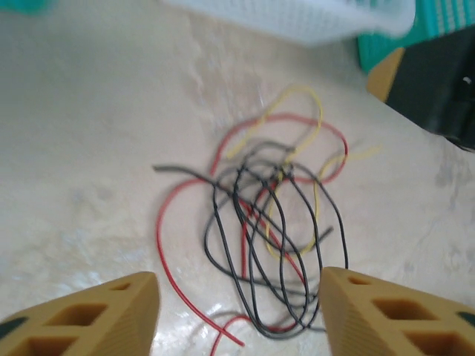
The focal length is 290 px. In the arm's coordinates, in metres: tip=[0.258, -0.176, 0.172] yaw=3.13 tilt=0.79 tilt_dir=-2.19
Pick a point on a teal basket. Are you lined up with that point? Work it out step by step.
Teal basket: at (442, 24)
Where the gripper would land if lowered straight down: (136, 247)
Offset right in the picture ≈ 0.263 m
Offset up in the picture ≈ 0.222 m
Picture right, in the arm's axes = (cos(yaw), sin(yaw)) = (cos(3.13), sin(3.13)) = (-1.000, 0.012)
Picture up, in the arm's axes = (-sin(yaw), cos(yaw)) = (-0.012, -1.000)
Move = offset right · picture right + offset up · picture up = 0.263 · (-1.000, 0.012) + 0.222 · (-0.012, -1.000) = (-0.266, -0.219) m
Goal = tip + move = (0.258, -0.176) + (-0.266, -0.219) = (-0.008, -0.395) m
Length of the move = √((-0.266)² + (-0.219)²) = 0.345 m
Lined up (within 0.02 m)? 0.345 ≥ 0.02, so no
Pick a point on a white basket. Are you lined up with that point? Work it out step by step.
White basket: at (309, 22)
Where the gripper would land if lowered straight down: (136, 247)
Offset right in the picture ≈ 0.134 m
Offset up in the picture ≈ 0.211 m
Picture right, in the arm's axes = (cos(yaw), sin(yaw)) = (cos(3.13), sin(3.13)) = (-1.000, 0.012)
Picture up, in the arm's axes = (-sin(yaw), cos(yaw)) = (-0.012, -1.000)
Move = offset right · picture right + offset up · picture up = 0.134 · (-1.000, 0.012) + 0.211 · (-0.012, -1.000) = (-0.137, -0.209) m
Goal = tip + move = (0.258, -0.176) + (-0.137, -0.209) = (0.121, -0.385) m
Length of the move = √((-0.137)² + (-0.209)²) = 0.250 m
Lined up (within 0.02 m)? 0.250 ≥ 0.02, so no
